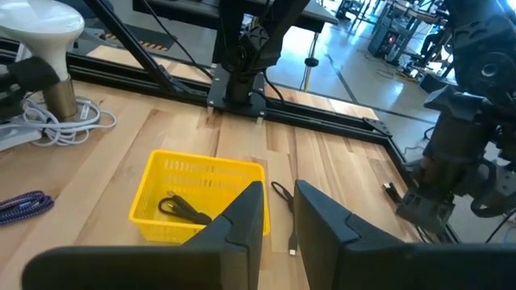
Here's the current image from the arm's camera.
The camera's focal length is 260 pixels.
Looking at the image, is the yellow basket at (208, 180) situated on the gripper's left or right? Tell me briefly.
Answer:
Left.
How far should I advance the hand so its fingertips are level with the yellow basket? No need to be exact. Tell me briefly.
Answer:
Approx. 241 mm.
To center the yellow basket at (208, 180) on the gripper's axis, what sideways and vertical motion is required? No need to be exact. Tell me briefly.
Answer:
Move 79 mm to the left and 122 mm down.
